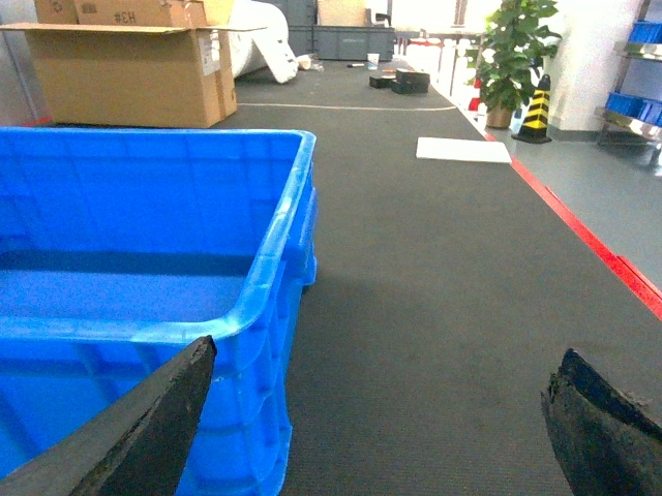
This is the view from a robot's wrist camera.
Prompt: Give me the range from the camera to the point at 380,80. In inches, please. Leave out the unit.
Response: 73.4

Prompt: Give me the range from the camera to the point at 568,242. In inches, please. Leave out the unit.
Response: 24.4

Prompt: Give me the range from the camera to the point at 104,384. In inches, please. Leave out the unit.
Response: 8.0

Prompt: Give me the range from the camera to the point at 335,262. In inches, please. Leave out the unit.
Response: 21.7

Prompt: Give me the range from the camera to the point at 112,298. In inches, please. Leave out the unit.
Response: 18.0

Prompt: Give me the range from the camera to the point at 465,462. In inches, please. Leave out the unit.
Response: 12.1

